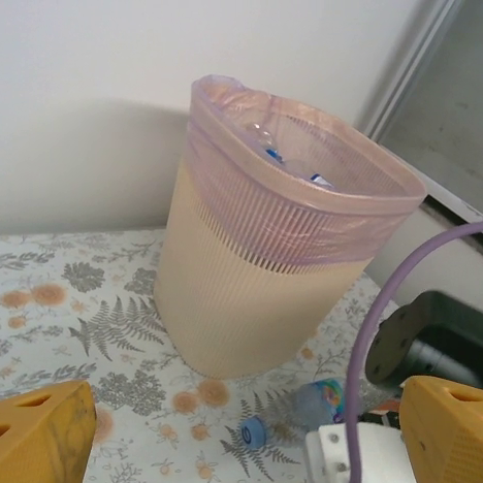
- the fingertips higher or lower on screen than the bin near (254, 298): lower
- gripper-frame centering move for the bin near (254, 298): 1.1 cm right, then 16.4 cm down
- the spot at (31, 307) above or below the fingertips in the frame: above
